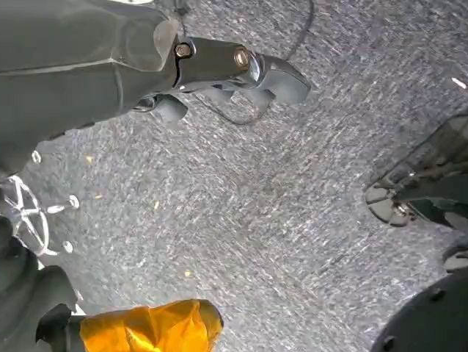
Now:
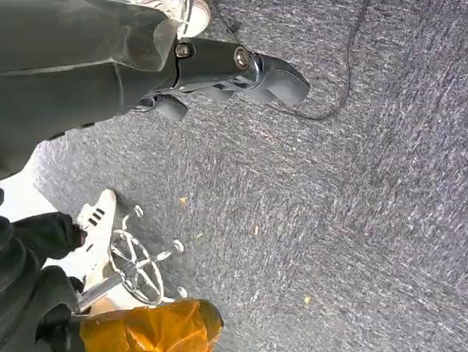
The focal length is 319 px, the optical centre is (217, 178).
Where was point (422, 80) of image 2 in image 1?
[323, 120]
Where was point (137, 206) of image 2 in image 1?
[35, 152]
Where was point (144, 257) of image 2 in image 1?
[33, 206]
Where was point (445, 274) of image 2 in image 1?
[298, 272]
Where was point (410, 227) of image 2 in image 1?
[283, 232]
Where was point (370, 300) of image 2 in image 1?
[238, 282]
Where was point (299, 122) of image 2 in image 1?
[219, 120]
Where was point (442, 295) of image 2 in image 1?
[292, 287]
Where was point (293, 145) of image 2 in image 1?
[209, 139]
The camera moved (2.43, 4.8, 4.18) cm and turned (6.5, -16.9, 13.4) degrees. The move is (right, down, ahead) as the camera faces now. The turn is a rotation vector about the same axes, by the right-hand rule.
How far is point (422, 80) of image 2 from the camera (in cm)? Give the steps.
Match in image 1: (323, 120)
Lens distortion: small
With the camera's turn undone = (323, 120) rotated by (-6.5, 16.9, -13.4) degrees = (423, 113)
Parallax in y = 113 - 80 = 33 px
Pixels from centre = 113 - 178 = -65 px
Depth = (focal length * move down - pixels from centre * move ahead) / parallax = (319 * 4.8 - (-65) * 4.18) / 33 = (1531.2 - (-271.7)) / 33 = 1802.9 / 33 = 54.6 cm
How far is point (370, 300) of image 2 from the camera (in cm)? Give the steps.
Match in image 1: (238, 282)
Lens distortion: small
With the camera's turn undone = (238, 282) rotated by (-6.5, 16.9, -13.4) degrees = (372, 313)
Parallax in y = 313 - 300 = 13 px
Pixels from centre = 313 - 178 = 135 px
Depth = (focal length * move down - pixels from centre * move ahead) / parallax = (319 * 4.8 - 135 * 4.18) / 13 = (1531.2 - 564.3) / 13 = 966.9 / 13 = 74.4 cm
